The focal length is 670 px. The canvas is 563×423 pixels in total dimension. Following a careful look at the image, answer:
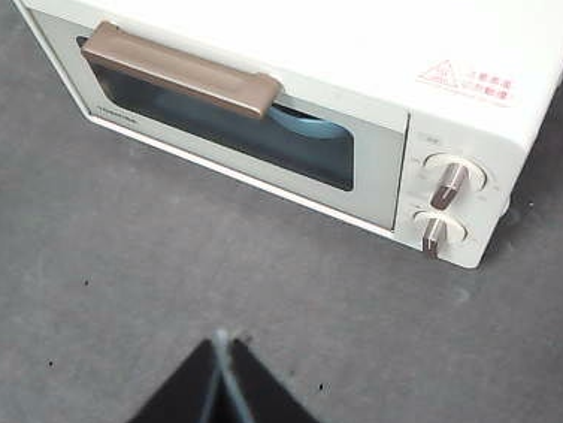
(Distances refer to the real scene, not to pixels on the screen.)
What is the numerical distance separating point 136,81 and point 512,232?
1.044 feet

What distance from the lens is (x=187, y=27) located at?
0.410 meters

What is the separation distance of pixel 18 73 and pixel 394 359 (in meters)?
0.455

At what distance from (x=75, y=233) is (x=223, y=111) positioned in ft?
0.630

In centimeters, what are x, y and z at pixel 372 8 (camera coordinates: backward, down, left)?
(-40.4, -11.9, -5.3)

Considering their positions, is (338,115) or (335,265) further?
(335,265)

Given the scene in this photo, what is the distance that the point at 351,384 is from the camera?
508mm

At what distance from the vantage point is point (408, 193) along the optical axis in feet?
1.489

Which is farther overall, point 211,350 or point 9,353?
point 9,353

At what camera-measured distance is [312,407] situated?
502 millimetres

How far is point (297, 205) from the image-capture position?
578 millimetres

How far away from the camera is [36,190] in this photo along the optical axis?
23.71 inches

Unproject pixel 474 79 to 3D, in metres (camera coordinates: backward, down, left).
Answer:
(-0.376, -0.071, -0.103)

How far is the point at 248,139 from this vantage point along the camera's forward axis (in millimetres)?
503

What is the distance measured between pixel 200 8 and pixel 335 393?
29.1cm

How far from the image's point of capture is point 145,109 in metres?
0.540

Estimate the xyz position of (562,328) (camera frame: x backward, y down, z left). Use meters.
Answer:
(-0.517, 0.086, -0.206)

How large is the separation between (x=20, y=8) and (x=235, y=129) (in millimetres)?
176

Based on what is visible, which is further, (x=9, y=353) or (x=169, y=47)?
(x=9, y=353)

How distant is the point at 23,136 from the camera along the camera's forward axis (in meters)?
0.629

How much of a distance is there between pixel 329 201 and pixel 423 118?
0.162 meters

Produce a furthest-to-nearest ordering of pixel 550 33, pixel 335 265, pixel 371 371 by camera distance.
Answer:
pixel 335 265, pixel 371 371, pixel 550 33

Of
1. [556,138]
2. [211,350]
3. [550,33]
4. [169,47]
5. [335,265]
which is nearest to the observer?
[211,350]
